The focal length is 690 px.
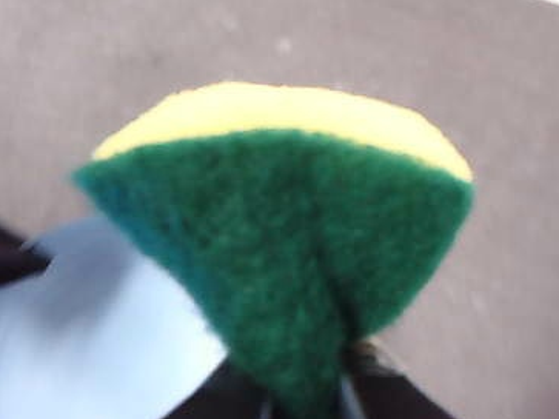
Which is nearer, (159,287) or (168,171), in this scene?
(168,171)

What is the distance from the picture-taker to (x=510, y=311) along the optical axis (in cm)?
47.6

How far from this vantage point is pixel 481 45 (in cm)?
65.7

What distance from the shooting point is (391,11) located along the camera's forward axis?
2.289 feet

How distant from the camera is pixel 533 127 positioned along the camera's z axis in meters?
0.59

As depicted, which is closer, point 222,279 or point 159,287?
point 222,279

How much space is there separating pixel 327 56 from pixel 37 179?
0.28m

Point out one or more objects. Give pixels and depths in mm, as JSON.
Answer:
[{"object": "cloth", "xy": [279, 233], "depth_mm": 98}]

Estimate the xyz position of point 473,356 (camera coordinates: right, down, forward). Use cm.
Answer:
(12.8, 9.7, 45.8)

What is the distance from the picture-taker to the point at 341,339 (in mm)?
107

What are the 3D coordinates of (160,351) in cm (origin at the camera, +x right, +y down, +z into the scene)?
(-7.8, 9.4, 46.7)

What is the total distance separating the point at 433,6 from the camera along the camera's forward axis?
701mm

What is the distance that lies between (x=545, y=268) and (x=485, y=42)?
262 millimetres

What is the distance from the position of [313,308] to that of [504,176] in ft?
1.59

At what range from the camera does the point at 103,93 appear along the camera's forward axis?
2.095 ft

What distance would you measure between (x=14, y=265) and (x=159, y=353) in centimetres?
11.4

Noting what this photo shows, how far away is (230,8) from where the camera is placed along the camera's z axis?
713mm

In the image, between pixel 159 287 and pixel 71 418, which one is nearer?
pixel 71 418
